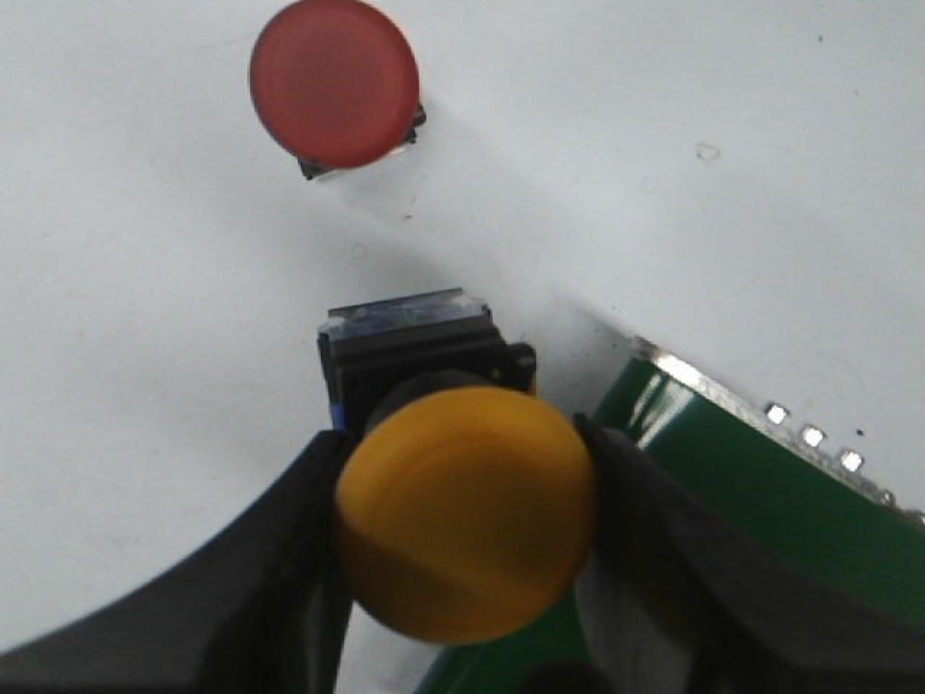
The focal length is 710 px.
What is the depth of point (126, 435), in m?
0.24
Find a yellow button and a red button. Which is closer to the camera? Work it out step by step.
Yellow button: pixel (467, 499), depth ≈ 9.9 cm
Red button: pixel (336, 87), depth ≈ 16.4 cm
Depths: 9.9 < 16.4
Answer: yellow button
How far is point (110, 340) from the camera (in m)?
0.24
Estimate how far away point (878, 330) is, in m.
0.28
